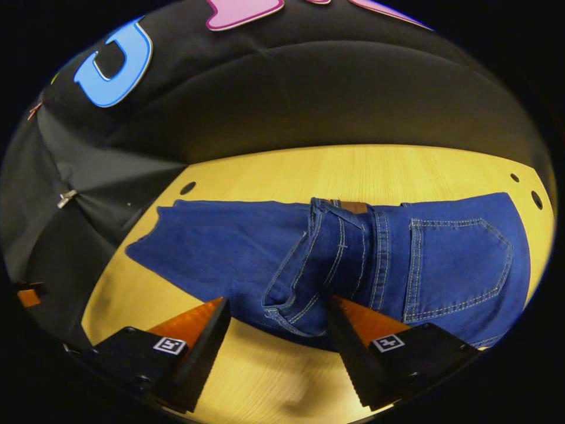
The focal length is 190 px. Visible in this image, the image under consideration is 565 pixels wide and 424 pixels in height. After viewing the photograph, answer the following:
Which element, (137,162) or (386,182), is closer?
(386,182)

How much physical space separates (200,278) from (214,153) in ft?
1.404

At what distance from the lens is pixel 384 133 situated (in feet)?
1.002

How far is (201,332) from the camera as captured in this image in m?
0.080

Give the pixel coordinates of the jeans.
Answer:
(224,248)

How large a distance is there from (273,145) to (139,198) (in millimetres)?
720

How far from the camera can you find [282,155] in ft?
1.361

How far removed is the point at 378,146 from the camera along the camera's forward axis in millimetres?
326

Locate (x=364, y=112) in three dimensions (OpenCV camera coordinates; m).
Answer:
(0.153, -0.209, 0.278)

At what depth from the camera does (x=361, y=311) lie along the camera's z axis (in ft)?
0.346

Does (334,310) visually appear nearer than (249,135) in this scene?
Yes

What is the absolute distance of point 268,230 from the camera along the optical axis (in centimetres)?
25.6

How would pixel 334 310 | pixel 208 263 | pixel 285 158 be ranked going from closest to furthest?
pixel 334 310 < pixel 208 263 < pixel 285 158

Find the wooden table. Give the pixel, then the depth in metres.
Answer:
[365,165], 0.298 metres

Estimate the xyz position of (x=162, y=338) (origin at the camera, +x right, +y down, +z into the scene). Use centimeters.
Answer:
(-6.0, 7.2, 5.9)

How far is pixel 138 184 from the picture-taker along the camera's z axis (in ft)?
2.126

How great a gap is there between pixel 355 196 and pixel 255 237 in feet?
0.515

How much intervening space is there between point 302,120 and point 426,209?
29.2 centimetres

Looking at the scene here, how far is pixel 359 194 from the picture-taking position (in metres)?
0.261
